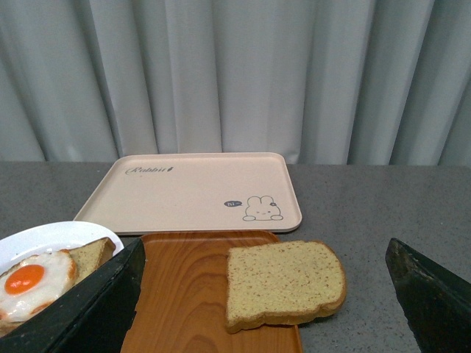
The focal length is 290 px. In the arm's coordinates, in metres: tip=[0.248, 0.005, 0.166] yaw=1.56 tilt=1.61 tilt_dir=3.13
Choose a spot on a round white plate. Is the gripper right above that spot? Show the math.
Round white plate: pixel (53, 237)
Spot straight below the gripper: below the picture
Gap right in the picture ≈ -0.287 m
Gap up in the picture ≈ 0.261 m
Picture right, in the arm's axes = (cos(yaw), sin(yaw)) = (cos(1.56), sin(1.56)) = (0.011, 1.000)
Picture up, in the arm's axes = (-sin(yaw), cos(yaw)) = (-1.000, 0.011)
Move = gap right × picture right + gap up × picture up = -0.287 × (0.011, 1.000) + 0.261 × (-1.000, 0.011) = (-0.264, -0.284) m
Goal = tip + move = (0.248, 0.005) + (-0.264, -0.284) = (-0.016, -0.279) m
Distance to move = √((-0.264)² + (-0.284)²) = 0.388 m
Lined up (within 0.02 m)? 0.388 ≥ 0.02, so no
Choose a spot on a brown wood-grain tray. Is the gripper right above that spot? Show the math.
Brown wood-grain tray: pixel (180, 308)
Spot straight below the gripper: below the picture
Gap right in the picture ≈ -0.083 m
Gap up in the picture ≈ 0.157 m
Picture right, in the arm's axes = (cos(yaw), sin(yaw)) = (cos(1.56), sin(1.56)) = (0.011, 1.000)
Picture up, in the arm's axes = (-sin(yaw), cos(yaw)) = (-1.000, 0.011)
Move = gap right × picture right + gap up × picture up = -0.083 × (0.011, 1.000) + 0.157 × (-1.000, 0.011) = (-0.158, -0.081) m
Goal = tip + move = (0.248, 0.005) + (-0.158, -0.081) = (0.090, -0.076) m
Distance to move = √((-0.158)² + (-0.081)²) = 0.178 m
Lined up (within 0.02 m)? 0.178 ≥ 0.02, so no
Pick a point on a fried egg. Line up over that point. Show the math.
Fried egg: pixel (34, 282)
Spot straight below the gripper: below the picture
Gap right in the picture ≈ -0.240 m
Gap up in the picture ≈ 0.153 m
Picture right, in the arm's axes = (cos(yaw), sin(yaw)) = (cos(1.56), sin(1.56)) = (0.011, 1.000)
Picture up, in the arm's axes = (-sin(yaw), cos(yaw)) = (-1.000, 0.011)
Move = gap right × picture right + gap up × picture up = -0.240 × (0.011, 1.000) + 0.153 × (-1.000, 0.011) = (-0.156, -0.238) m
Goal = tip + move = (0.248, 0.005) + (-0.156, -0.238) = (0.092, -0.233) m
Distance to move = √((-0.156)² + (-0.238)²) = 0.285 m
Lined up before moving (within 0.02 m)? 0.285 ≥ 0.02, so no
